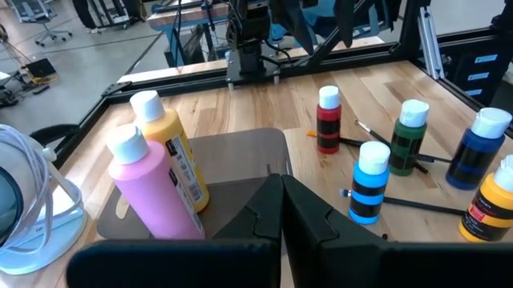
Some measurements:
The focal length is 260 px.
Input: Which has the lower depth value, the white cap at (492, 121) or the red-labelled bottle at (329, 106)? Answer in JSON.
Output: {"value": "white cap"}
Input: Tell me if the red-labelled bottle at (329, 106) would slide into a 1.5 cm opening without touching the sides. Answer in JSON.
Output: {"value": false}
